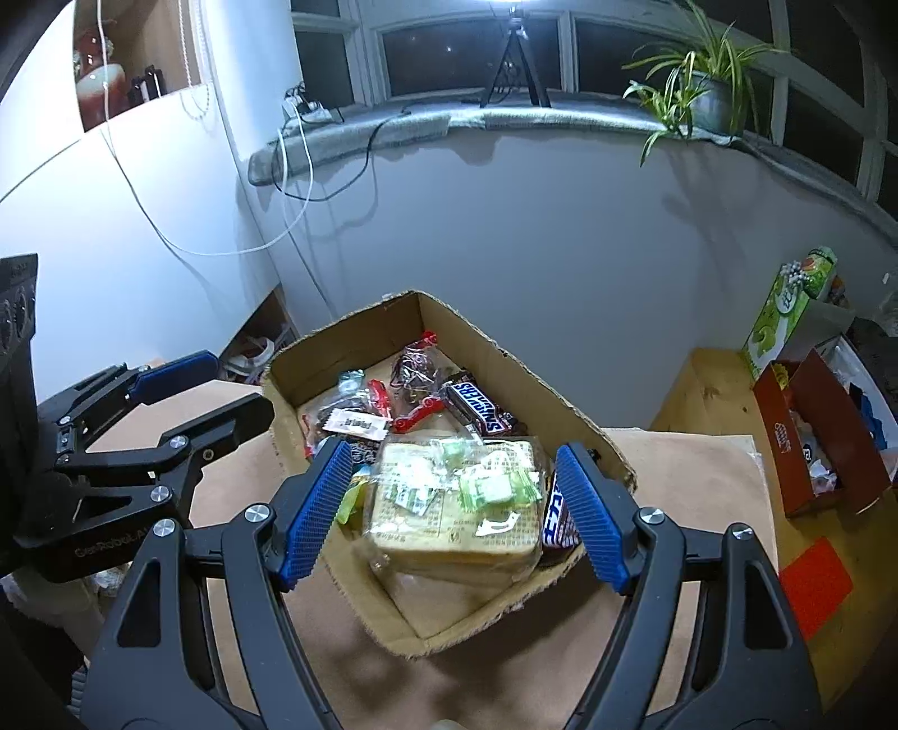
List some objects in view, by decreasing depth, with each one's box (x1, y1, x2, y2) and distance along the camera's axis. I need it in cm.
1. white power strip: [282, 96, 335, 129], 59.6 cm
2. clear plastic snack package: [300, 370, 392, 463], 27.8 cm
3. clear plastic snack package: [390, 331, 459, 416], 27.8 cm
4. Snickers bar: [441, 371, 526, 437], 27.7 cm
5. clear plastic snack package: [361, 431, 547, 585], 19.0 cm
6. Snickers bar: [542, 474, 580, 549], 17.3 cm
7. cardboard box: [263, 291, 636, 658], 17.1 cm

